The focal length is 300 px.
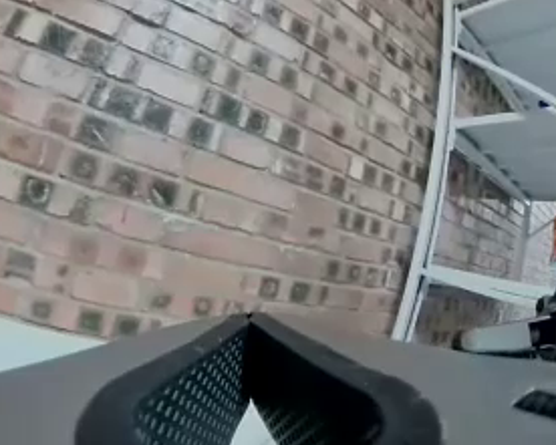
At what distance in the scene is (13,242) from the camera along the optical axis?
14.88 inches

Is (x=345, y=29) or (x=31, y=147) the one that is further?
(x=345, y=29)

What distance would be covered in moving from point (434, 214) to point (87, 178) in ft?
2.718

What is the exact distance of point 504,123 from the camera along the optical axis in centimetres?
70.2

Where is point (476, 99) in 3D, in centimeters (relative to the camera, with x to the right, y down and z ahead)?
(78.8, -44.2, 101.9)

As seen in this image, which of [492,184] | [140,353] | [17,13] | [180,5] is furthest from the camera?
[492,184]

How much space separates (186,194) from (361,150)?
1.425 feet

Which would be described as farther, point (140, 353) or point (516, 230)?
point (516, 230)

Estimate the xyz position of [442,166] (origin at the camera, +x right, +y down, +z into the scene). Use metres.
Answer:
(0.469, -0.144, 0.809)

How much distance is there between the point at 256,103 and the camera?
0.555 meters

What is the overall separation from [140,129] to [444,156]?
792mm

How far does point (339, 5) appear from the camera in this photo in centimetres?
63.1

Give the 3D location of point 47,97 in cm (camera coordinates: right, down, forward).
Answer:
(-35.9, -17.9, 36.7)

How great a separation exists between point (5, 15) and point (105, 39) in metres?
0.180

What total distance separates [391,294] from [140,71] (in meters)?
0.820

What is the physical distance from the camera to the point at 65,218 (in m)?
0.415

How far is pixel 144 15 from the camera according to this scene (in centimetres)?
41.6

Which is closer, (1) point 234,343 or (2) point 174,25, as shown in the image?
(1) point 234,343

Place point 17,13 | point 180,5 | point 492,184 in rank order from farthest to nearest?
point 492,184
point 180,5
point 17,13

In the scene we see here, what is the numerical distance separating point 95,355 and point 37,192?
0.447 metres

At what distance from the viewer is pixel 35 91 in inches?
13.98

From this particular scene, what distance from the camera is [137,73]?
0.433 m

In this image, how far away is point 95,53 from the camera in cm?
39.0
